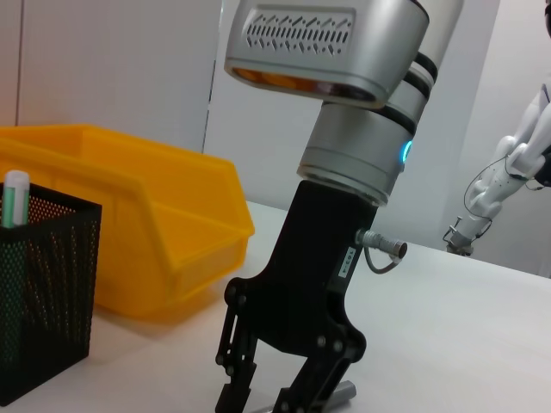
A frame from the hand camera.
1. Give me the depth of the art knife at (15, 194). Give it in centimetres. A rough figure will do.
In this image, the depth of the art knife at (15, 194) is roughly 34 centimetres.
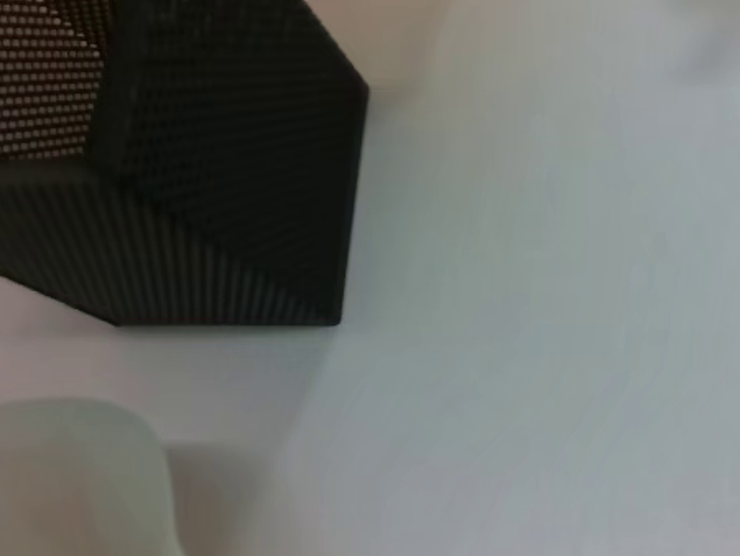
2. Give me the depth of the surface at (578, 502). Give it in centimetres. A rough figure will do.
In this image, the depth of the surface at (578, 502) is roughly 23 centimetres.
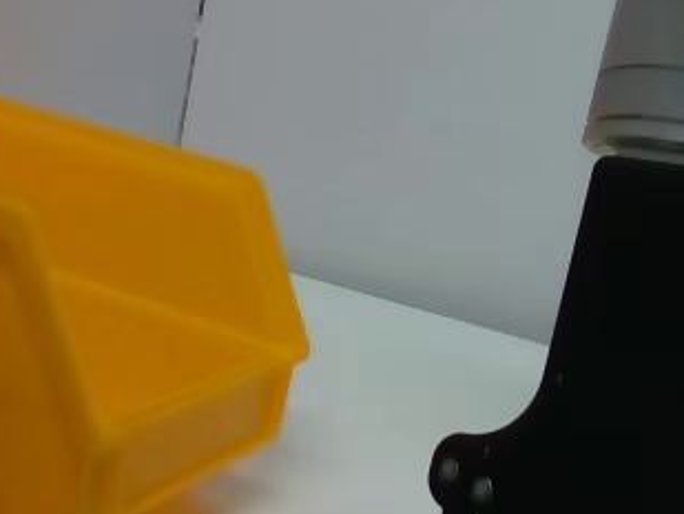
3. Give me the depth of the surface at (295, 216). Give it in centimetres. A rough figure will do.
In this image, the depth of the surface at (295, 216) is roughly 87 centimetres.
